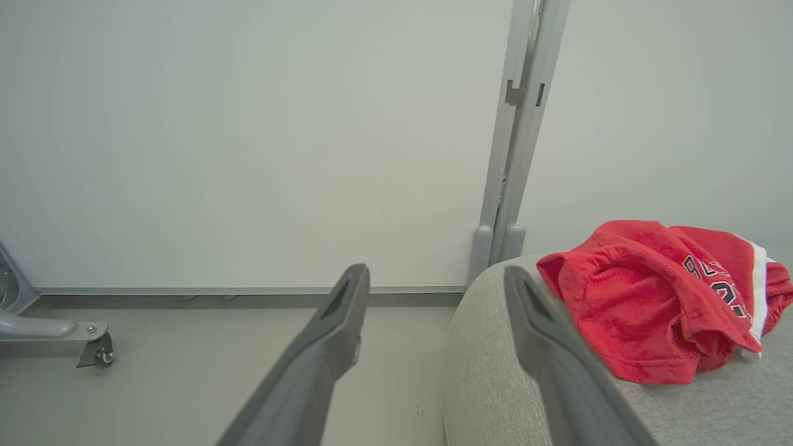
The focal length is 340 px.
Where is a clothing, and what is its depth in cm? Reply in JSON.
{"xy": [677, 294], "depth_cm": 23.8}
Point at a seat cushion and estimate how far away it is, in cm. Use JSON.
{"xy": [757, 429], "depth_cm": 21.6}
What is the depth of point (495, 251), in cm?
70.9
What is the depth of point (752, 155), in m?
0.638
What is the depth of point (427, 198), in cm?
63.7
